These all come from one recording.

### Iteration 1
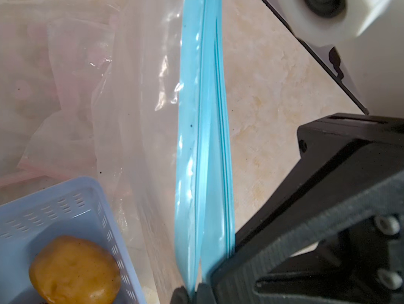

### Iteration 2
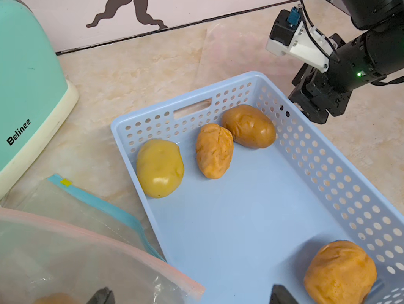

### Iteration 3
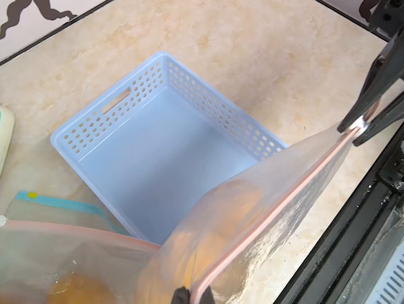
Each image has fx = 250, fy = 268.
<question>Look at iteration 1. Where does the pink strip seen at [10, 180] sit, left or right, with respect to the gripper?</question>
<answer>left</answer>
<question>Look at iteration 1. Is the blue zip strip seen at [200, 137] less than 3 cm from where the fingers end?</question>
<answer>no</answer>
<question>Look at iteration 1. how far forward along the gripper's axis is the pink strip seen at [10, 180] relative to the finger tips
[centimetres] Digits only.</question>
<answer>19.4</answer>
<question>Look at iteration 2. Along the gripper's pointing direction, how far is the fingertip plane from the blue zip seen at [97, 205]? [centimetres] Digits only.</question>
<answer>22.5</answer>
